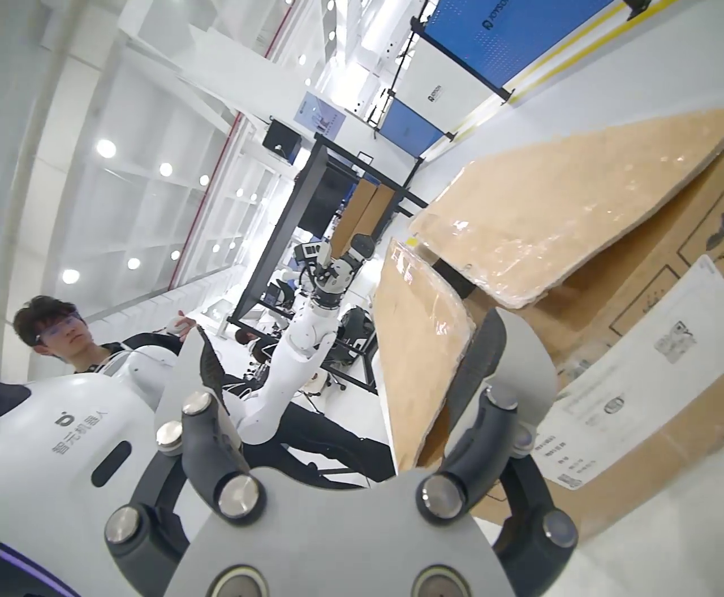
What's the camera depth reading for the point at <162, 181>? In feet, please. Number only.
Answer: 14.9
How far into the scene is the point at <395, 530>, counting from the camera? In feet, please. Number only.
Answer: 0.2
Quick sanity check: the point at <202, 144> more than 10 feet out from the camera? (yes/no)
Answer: yes
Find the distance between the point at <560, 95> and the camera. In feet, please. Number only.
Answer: 5.4
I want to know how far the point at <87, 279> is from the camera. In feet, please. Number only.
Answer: 13.5
